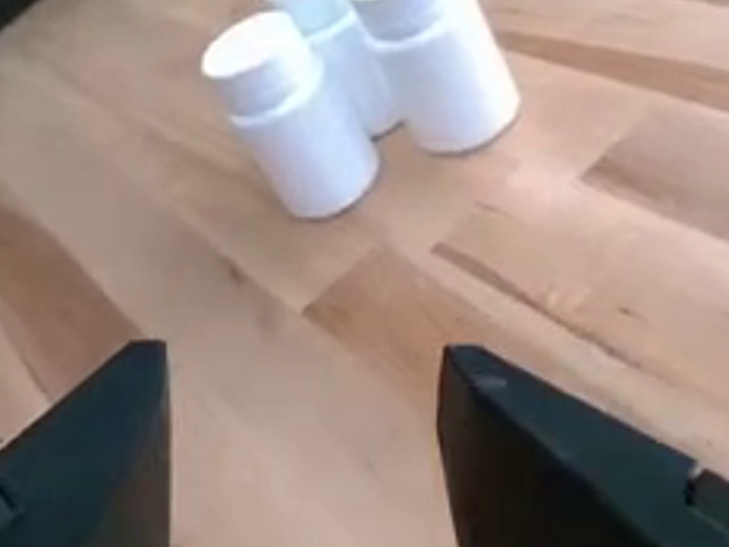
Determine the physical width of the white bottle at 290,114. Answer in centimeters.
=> 3.7 cm
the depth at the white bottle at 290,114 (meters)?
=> 0.360 m
